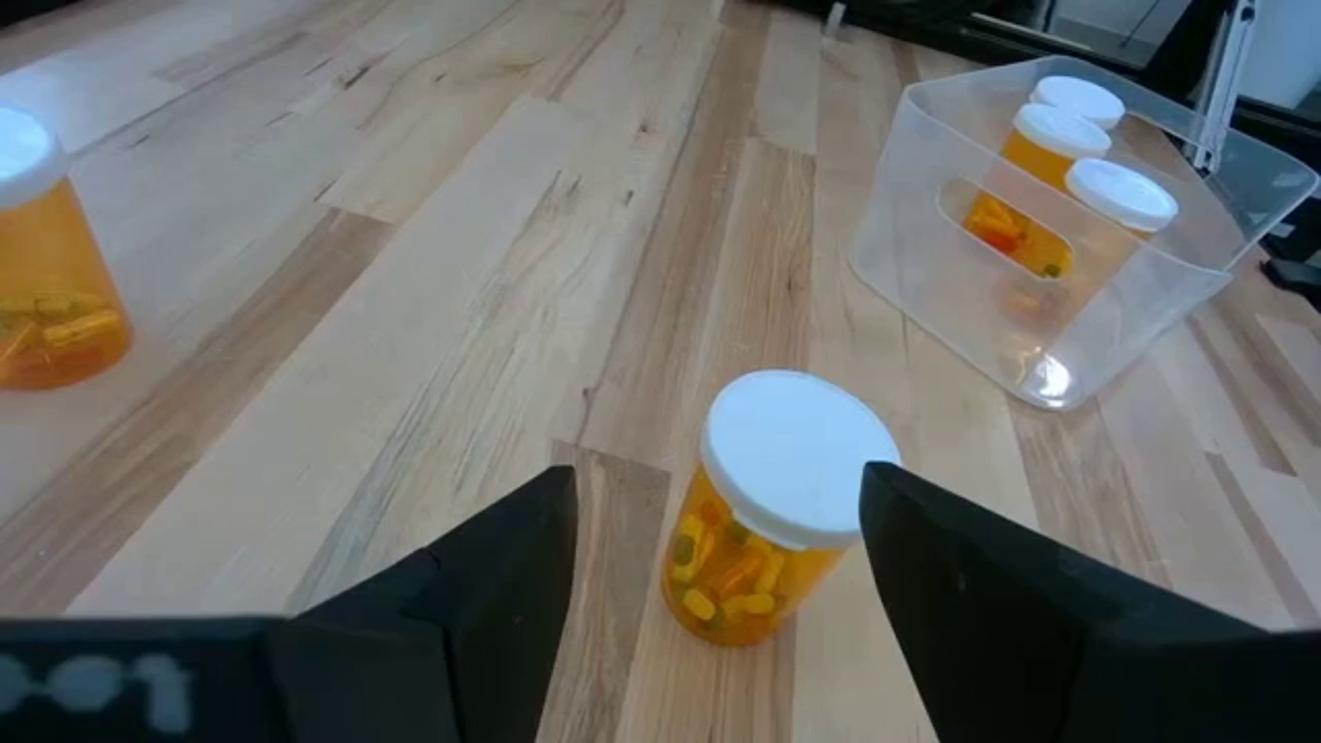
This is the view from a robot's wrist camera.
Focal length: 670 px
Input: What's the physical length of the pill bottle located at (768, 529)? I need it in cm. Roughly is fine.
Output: 8 cm.
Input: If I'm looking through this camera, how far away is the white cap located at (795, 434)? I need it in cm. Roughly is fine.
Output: 16 cm.
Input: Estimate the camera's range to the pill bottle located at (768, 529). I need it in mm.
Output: 143 mm.
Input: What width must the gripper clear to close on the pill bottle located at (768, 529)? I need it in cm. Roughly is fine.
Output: 4 cm.
